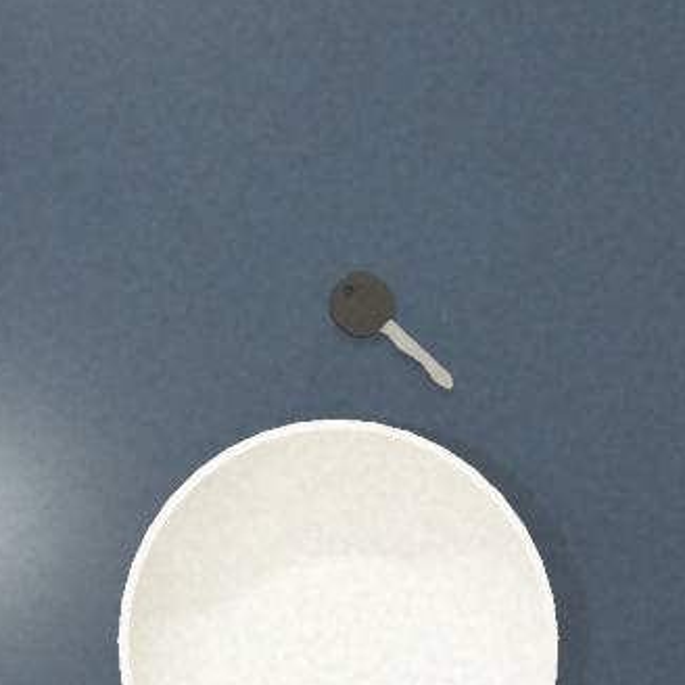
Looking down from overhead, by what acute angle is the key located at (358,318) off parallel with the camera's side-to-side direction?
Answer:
43 deg
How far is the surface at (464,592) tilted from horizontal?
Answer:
40 deg
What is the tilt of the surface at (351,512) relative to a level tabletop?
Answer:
31 deg
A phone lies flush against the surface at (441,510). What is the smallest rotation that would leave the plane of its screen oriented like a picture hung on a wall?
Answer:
42 deg
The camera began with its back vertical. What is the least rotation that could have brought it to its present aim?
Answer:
80 deg
